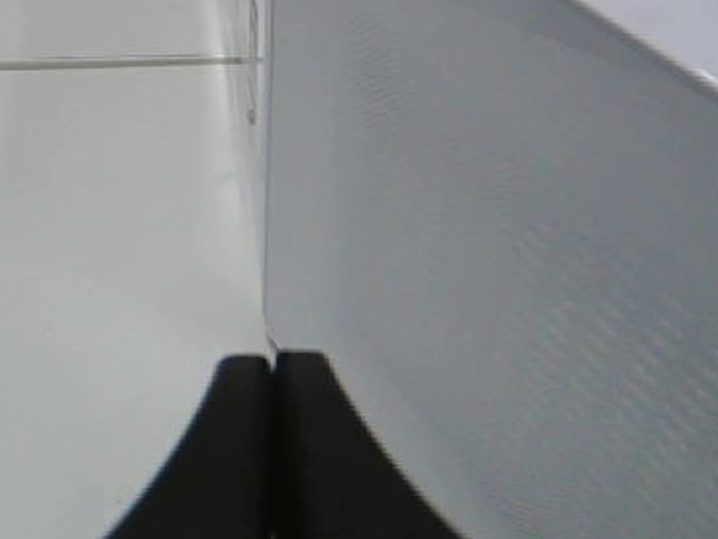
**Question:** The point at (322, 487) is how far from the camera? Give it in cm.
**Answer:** 8.8

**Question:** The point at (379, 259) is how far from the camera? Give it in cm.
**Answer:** 32.5

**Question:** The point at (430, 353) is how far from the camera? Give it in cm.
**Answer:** 31.8

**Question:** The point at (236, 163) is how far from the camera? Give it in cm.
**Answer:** 55.0

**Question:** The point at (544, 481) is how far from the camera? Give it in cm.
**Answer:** 28.7

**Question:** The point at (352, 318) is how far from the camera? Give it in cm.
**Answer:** 36.1

